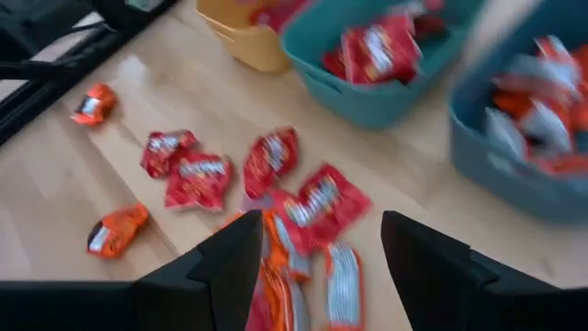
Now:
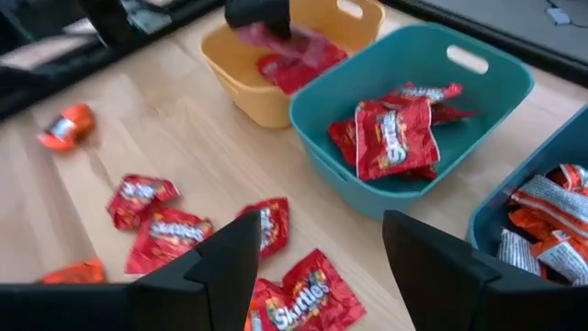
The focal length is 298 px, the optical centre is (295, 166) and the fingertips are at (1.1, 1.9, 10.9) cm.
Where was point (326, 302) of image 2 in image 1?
[338, 202]
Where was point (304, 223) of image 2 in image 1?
[310, 142]
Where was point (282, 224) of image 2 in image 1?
[291, 147]
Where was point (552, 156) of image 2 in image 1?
[525, 38]
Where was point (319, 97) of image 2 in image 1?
[309, 30]
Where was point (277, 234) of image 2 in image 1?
[289, 156]
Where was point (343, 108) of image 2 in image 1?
[332, 38]
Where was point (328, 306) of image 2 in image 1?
[341, 205]
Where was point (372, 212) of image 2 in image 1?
[369, 120]
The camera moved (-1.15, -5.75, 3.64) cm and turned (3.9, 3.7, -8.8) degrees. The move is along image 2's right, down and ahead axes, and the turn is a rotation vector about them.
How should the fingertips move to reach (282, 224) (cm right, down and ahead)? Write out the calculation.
Same point in image 1: (291, 147)
Lens distortion: small
Corrected for the turn = (291, 147) rotated by (-3.9, -3.7, 8.8) degrees = (273, 165)
Parallax in y = 165 - 224 = -59 px
Pixels from centre = 165 - 166 = -1 px
Depth = (focal length * move down - pixels from centre * move ahead) / parallax = (298 * (-5.75) - (-1) * 3.64) / (-59) = (-1713.5 - (-3.64)) / (-59) = -1709.86 / (-59) = 29.0 cm
Right of the camera = (x - centre x) * depth / focal length = (282 - 295) * 29.0 / 298 = -1.3 cm
Down from the camera = (y - centre y) * depth / focal length = (224 - 166) * 29.0 / 298 = 5.6 cm
From the fingertips = (right, down, depth) - fingertips = (-1.3, 5.6, 29.0) - (1.1, 1.9, 10.9) = (-2.4, 3.7, 18.1) cm
Between the fingers? no
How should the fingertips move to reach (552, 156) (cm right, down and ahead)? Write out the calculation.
Same point in image 1: (525, 38)
Lens distortion: small
Corrected for the turn = (525, 38) rotated by (-3.9, -3.7, 8.8) degrees = (505, 99)
Parallax in y = 99 - 156 = -57 px
Pixels from centre = 99 - 166 = -67 px
Depth = (focal length * move down - pixels from centre * move ahead) / parallax = (298 * (-5.75) - (-67) * 3.64) / (-57) = (-1713.5 - (-243.88)) / (-57) = -1469.62 / (-57) = 25.8 cm
Right of the camera ≈ 22.6 cm
Down from the camera ≈ -0.9 cm
From the fingertips = (right, down, depth) - fingertips = (22.6, -0.9, 25.8) - (1.1, 1.9, 10.9) = (21.5, -2.8, 14.9) cm
Between the fingers? no
